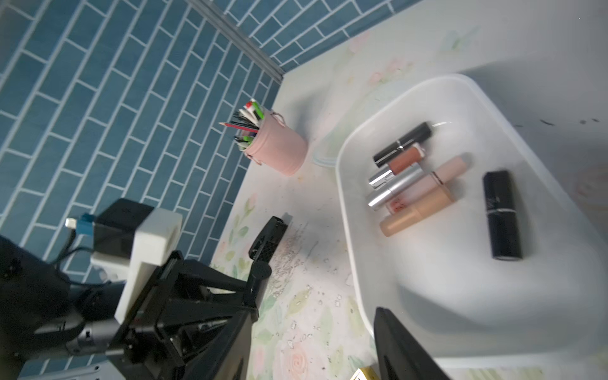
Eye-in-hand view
Query: How much farther forward along the approach axis is the pink pen cup than the fingertips? Report lengths in inches.
Result: In the pointing direction, the distance still to close between the jaws and the pink pen cup is 14.4 in.
Query: Sideways distance, fingertips to the pink pen cup? Report lengths in inches.
Result: Seen from the wrist camera, the pink pen cup is offset from the fingertips by 2.5 in to the left.
